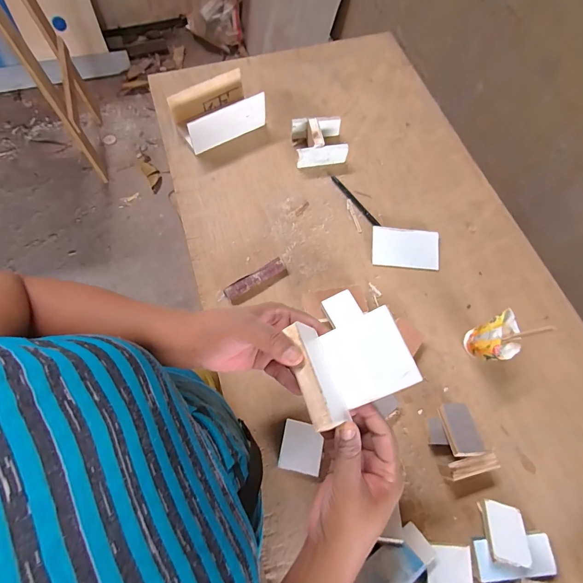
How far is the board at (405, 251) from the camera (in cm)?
54.1
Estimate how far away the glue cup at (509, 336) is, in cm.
44.1
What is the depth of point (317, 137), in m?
0.570
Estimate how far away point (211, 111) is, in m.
0.571
